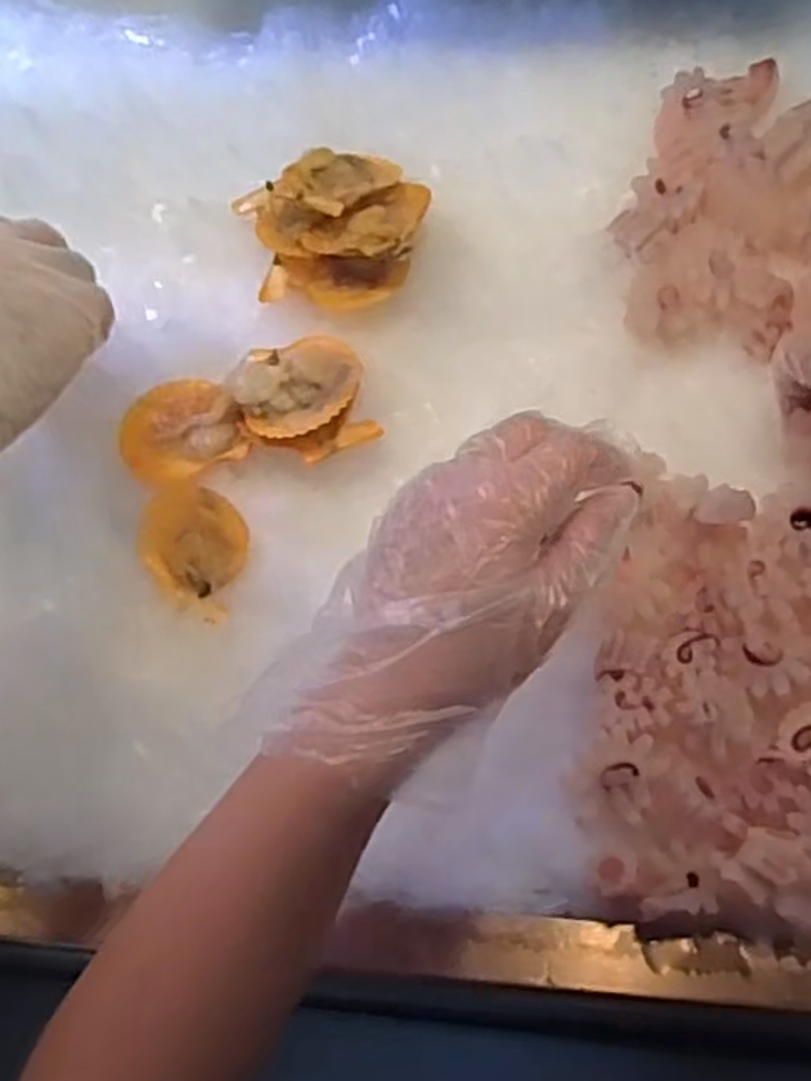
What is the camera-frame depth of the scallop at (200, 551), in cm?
45.5
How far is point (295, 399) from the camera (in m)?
0.449
